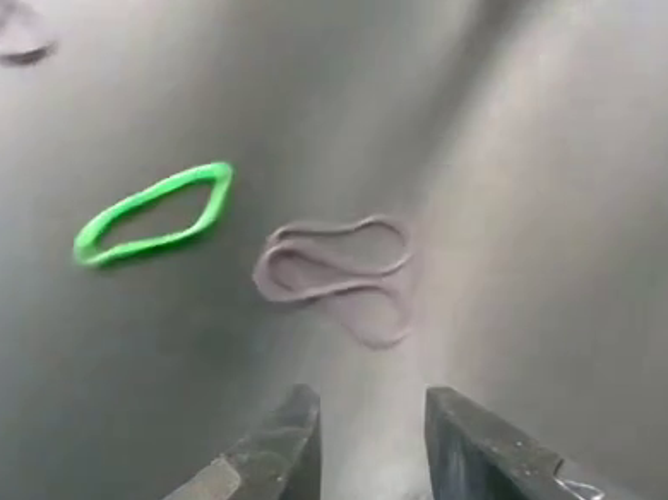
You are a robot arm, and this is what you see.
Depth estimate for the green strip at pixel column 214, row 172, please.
Roughly 0.274 m.
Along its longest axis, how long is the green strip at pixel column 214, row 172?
Roughly 0.081 m.
